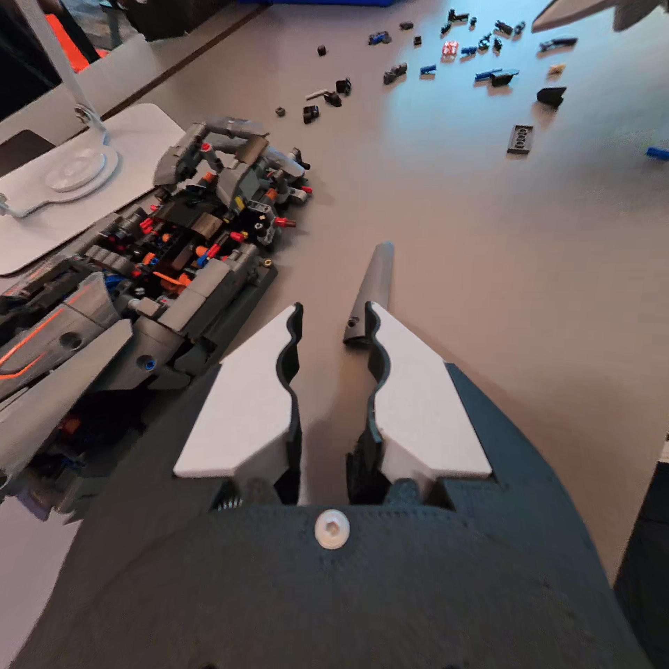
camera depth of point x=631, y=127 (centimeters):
22.0
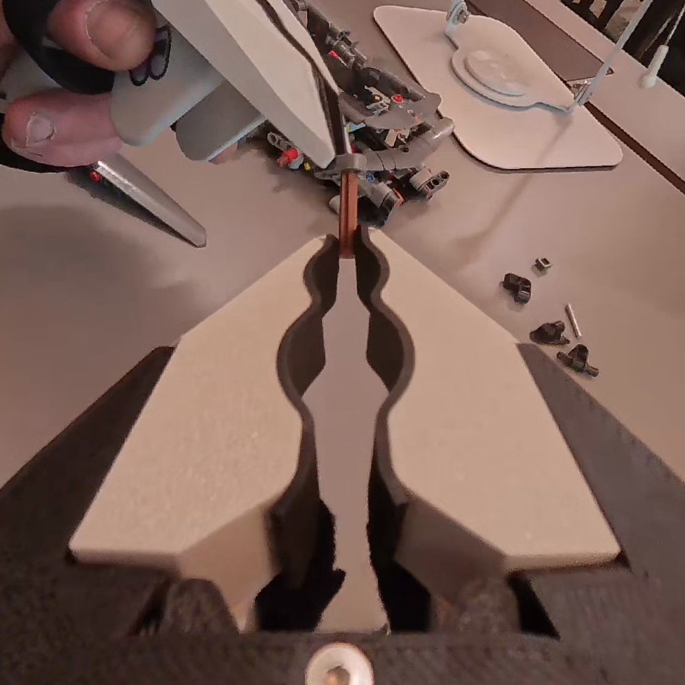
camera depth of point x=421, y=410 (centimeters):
8.3
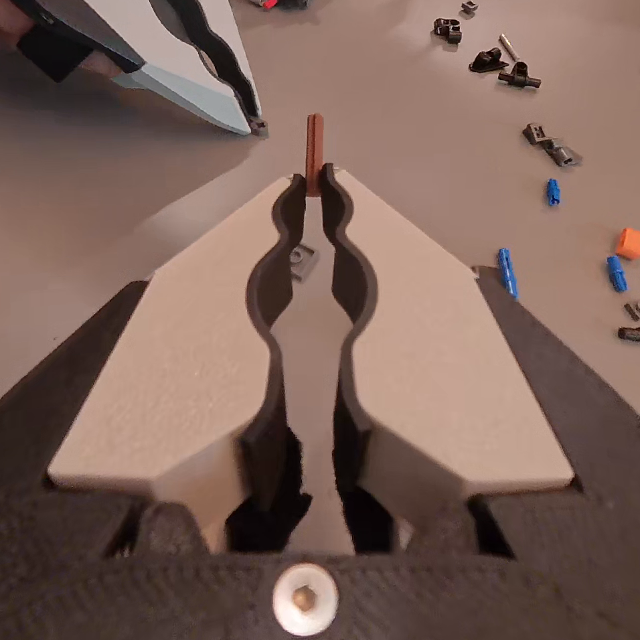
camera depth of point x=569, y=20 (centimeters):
33.5
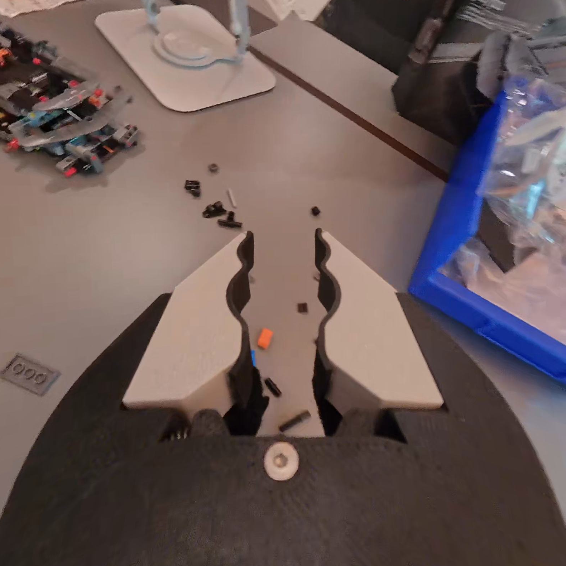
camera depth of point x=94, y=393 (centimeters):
6.6
